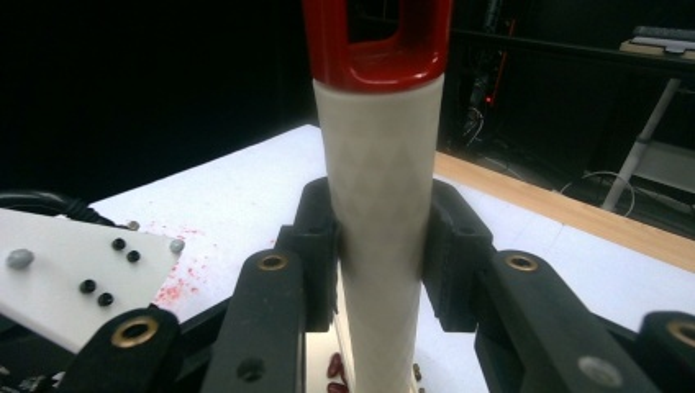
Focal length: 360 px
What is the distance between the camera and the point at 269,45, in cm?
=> 126.1cm
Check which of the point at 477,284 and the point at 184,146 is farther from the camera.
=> the point at 184,146
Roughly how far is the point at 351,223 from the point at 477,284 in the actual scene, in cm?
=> 3.0cm
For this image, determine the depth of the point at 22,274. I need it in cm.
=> 9.9cm
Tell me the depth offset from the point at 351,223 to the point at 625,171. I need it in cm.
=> 128.2cm
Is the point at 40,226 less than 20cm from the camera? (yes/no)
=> yes
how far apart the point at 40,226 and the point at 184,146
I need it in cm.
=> 111.7cm
